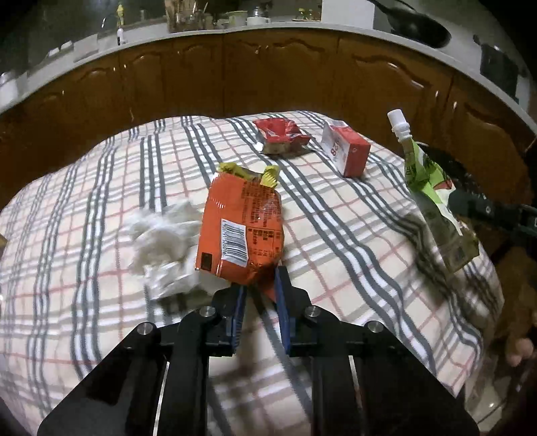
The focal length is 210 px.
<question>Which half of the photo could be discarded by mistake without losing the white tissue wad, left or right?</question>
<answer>right</answer>
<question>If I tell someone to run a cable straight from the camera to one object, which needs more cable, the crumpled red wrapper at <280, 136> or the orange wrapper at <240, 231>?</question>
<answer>the crumpled red wrapper</answer>
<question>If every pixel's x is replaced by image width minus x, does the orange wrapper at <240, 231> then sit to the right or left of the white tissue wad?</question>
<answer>left</answer>
